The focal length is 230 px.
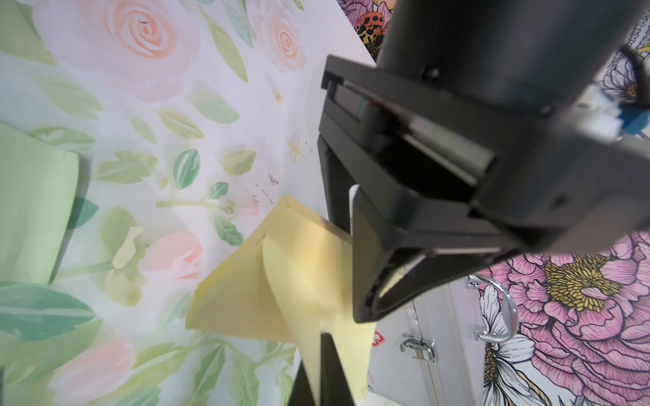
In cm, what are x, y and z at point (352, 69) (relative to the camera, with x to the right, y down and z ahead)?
(1.1, -4.2, 7.3)

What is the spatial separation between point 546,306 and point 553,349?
0.07 metres

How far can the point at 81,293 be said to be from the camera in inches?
5.68

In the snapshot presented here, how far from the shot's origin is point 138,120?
0.17m

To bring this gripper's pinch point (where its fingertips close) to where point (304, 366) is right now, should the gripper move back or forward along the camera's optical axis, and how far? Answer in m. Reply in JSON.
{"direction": "back", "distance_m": 0.021}

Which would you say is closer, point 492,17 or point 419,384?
point 492,17

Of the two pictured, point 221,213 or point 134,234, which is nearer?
point 134,234

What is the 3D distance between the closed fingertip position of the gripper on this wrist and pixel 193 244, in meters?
0.15

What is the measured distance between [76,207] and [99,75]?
0.09 metres

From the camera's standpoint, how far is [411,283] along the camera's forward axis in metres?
0.10

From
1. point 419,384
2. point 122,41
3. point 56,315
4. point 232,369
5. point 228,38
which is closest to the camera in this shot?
point 56,315

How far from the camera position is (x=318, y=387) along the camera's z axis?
6.6cm

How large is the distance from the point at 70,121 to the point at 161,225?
0.268 feet

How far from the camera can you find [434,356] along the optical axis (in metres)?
0.27

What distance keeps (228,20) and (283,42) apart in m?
0.08

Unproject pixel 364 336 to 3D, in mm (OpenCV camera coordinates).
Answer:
(25, 64, 125)

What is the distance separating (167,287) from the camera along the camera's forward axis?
0.590 ft

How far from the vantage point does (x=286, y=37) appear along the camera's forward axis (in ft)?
1.00

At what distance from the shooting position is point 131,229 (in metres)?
0.17

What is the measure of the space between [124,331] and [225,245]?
8.9cm

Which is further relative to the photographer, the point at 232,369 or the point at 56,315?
the point at 232,369

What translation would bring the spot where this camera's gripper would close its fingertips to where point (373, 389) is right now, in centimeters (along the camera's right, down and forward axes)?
(8.8, 22.0, 27.6)

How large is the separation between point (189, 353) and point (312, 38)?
0.41 metres

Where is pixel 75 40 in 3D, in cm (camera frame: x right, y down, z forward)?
(-16.3, -10.8, 15.2)

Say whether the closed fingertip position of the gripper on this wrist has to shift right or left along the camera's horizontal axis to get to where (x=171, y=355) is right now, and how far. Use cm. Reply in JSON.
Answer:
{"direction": "left", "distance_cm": 11.7}

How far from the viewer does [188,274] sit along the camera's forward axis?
0.19 metres

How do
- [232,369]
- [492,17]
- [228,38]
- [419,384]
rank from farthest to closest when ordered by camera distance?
1. [419,384]
2. [228,38]
3. [232,369]
4. [492,17]
